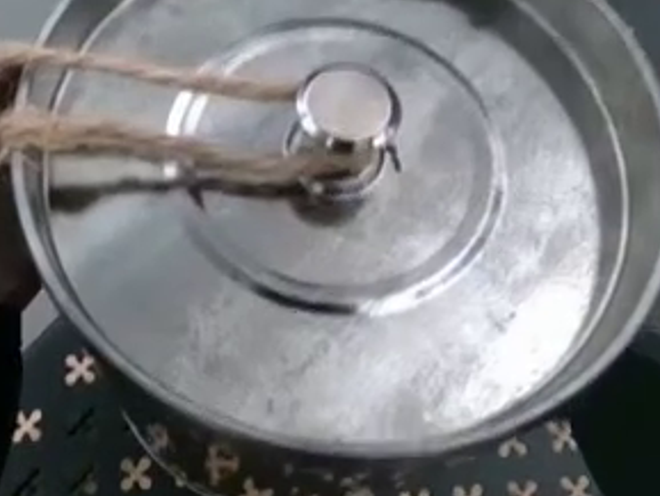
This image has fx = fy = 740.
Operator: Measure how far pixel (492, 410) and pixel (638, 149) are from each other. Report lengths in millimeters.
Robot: 39 millimeters
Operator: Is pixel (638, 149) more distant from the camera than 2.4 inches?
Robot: Yes
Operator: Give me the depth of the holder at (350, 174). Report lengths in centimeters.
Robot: 9.4 centimeters
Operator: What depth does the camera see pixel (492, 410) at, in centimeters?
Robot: 8.7 centimeters
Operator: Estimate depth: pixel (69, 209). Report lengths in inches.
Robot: 3.5 inches
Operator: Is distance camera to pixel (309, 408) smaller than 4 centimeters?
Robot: No
